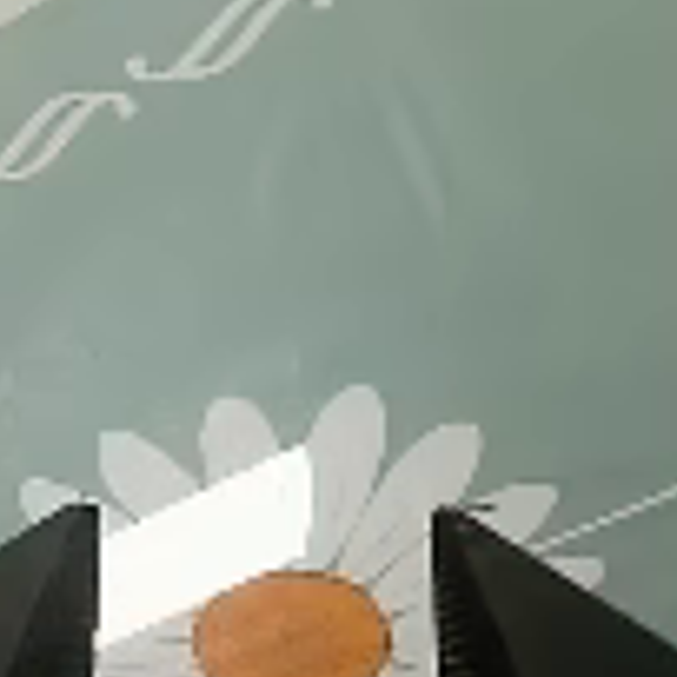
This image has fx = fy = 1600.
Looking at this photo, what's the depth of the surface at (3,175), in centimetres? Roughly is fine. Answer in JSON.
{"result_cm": 25}
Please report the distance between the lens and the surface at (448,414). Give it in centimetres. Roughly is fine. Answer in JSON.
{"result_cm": 28}
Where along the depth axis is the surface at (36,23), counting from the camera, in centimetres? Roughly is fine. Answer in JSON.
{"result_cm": 24}
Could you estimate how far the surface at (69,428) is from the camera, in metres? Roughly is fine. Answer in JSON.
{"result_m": 0.28}
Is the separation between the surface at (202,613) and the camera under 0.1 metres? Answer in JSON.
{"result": false}
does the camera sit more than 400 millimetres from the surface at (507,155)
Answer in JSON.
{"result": false}
